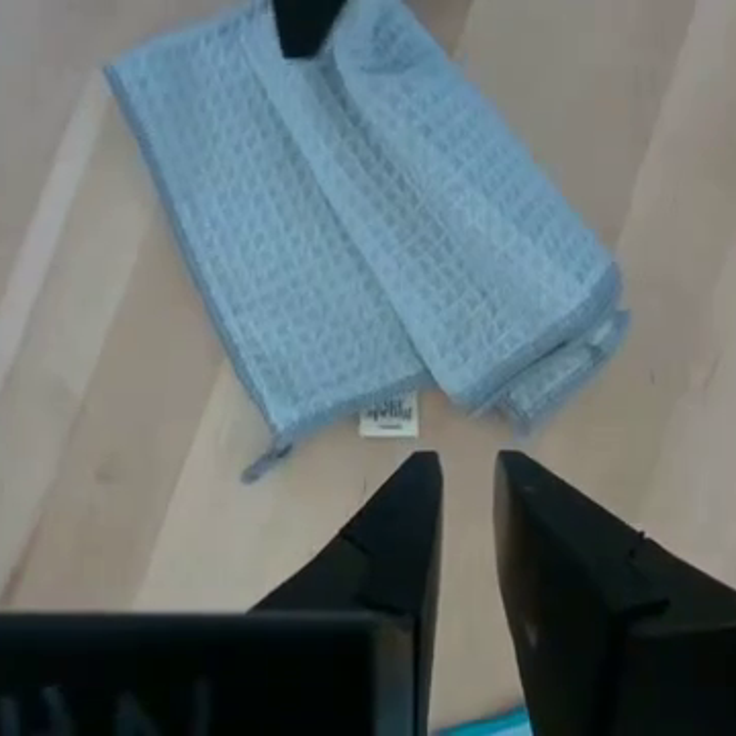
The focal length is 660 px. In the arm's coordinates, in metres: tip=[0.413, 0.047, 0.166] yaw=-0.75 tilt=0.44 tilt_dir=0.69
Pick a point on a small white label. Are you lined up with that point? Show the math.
Small white label: at (389, 418)
Spot straight below the gripper: (406, 455)
Gap right in the picture ≈ -0.007 m
Gap up in the picture ≈ 0.017 m
Picture right, in the arm's axes = (cos(yaw), sin(yaw)) = (cos(-0.75), sin(-0.75)) = (0.732, -0.682)
Picture up, in the arm's axes = (-sin(yaw), cos(yaw)) = (0.682, 0.732)
Move = gap right × picture right + gap up × picture up = -0.007 × (0.732, -0.682) + 0.017 × (0.682, 0.732) = (0.006, 0.017) m
Target = tip + move = (0.413, 0.047) + (0.006, 0.017) = (0.419, 0.064) m
Distance to move = √(0.006² + 0.017²) = 0.018 m
Lined up (within 0.02 m)? 0.018 < 0.02, so yes
